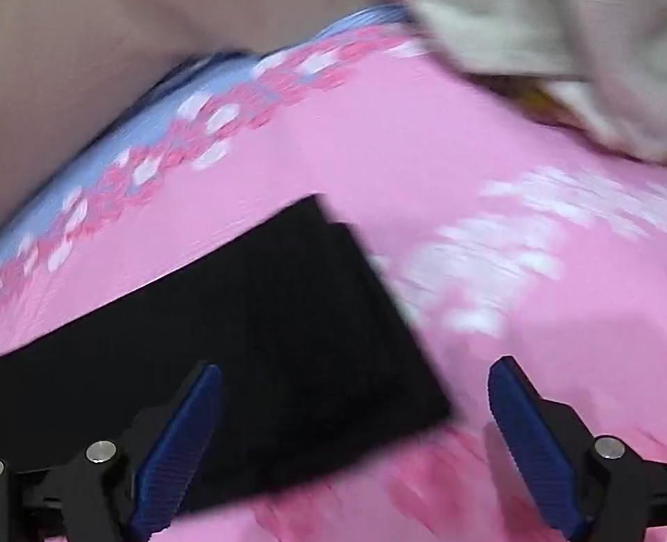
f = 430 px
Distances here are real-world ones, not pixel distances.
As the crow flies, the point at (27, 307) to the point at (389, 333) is 14 in.
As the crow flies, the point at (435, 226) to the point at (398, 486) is 5 in.
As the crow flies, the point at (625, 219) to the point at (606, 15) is 4 in.
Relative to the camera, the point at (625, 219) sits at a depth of 6 in.
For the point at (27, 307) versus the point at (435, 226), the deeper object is the point at (27, 307).
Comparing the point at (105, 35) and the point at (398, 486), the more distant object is the point at (105, 35).
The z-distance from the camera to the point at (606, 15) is 6 in.
